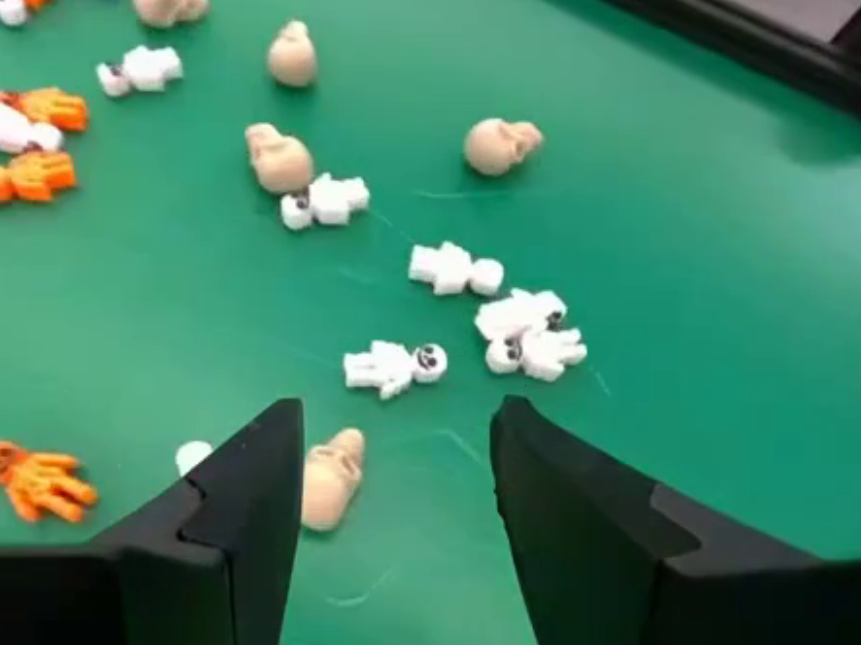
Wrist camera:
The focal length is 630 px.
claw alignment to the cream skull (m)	left: 0.012 / down: 0.059
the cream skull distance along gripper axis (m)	0.070
